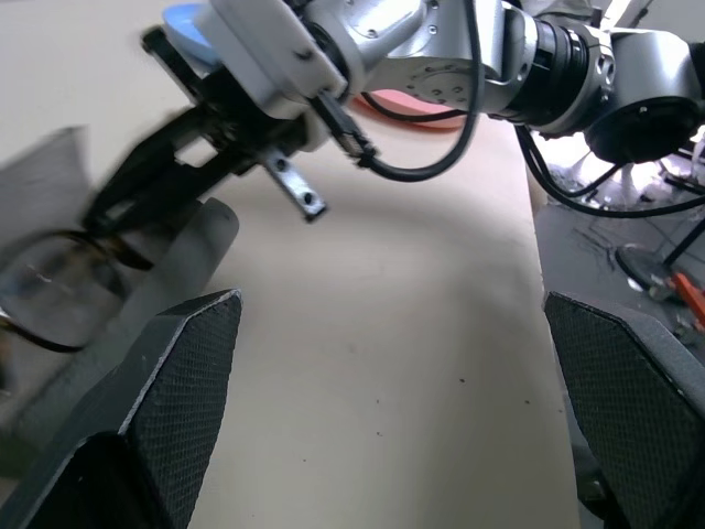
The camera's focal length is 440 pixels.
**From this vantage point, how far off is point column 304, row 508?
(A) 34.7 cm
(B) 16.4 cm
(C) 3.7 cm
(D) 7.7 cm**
B

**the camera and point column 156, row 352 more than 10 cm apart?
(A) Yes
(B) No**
B

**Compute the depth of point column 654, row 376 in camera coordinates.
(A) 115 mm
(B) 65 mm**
B

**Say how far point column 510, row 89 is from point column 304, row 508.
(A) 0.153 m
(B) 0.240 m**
B

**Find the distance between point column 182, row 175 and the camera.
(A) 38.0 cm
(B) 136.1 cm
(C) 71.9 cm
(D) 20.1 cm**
D

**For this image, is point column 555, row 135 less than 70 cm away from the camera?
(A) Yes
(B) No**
A

